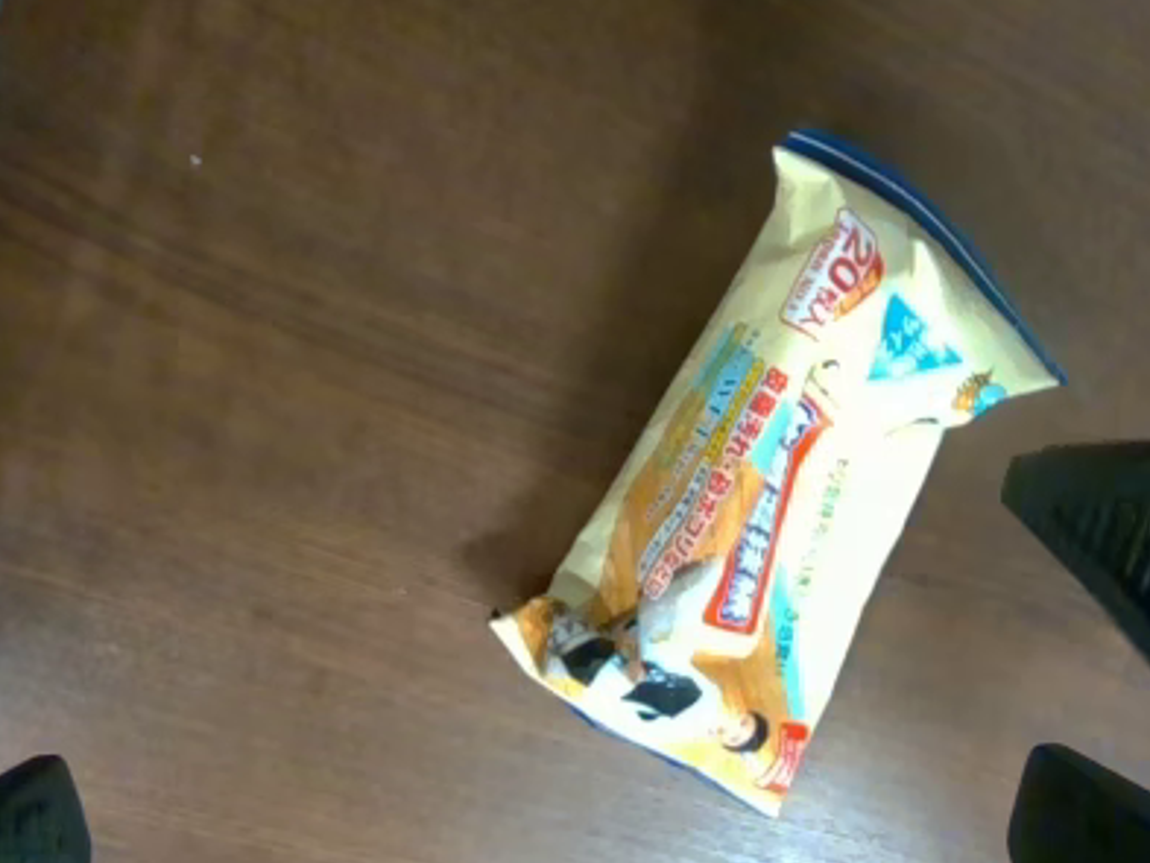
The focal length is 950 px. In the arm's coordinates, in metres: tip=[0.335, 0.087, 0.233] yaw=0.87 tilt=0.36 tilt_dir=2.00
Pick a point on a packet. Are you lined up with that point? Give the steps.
Packet: pixel (692, 618)
Where the gripper would land: (446, 473)
Offset right in the picture ~ 0.073 m
Offset up in the picture ~ -0.039 m
Picture right, in the arm's axes = (cos(yaw), sin(yaw)) = (cos(0.87), sin(0.87)) = (0.645, 0.764)
Picture up, in the arm's axes = (-sin(yaw), cos(yaw)) = (-0.764, 0.645)
Move = offset right * picture right + offset up * picture up = 0.073 * (0.645, 0.764) + (-0.039) * (-0.764, 0.645) = (0.077, 0.031) m
Goal = tip + move = (0.335, 0.087) + (0.077, 0.031) = (0.412, 0.118) m
Distance to move = sqrt(0.077**2 + 0.031**2) = 0.083 m
Lined up (within 0.02 m)? 0.083 >= 0.02, so no
